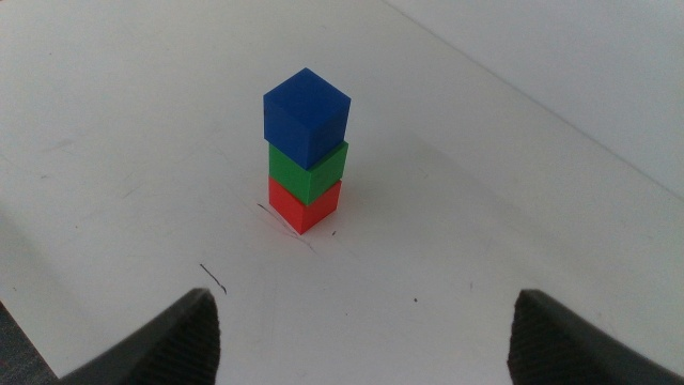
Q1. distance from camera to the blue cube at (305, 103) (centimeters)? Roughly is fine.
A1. 37cm

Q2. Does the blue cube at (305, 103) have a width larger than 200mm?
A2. no

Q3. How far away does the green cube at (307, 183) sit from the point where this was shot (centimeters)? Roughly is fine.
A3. 42cm

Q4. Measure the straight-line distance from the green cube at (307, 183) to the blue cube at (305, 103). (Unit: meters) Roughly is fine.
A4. 0.07m

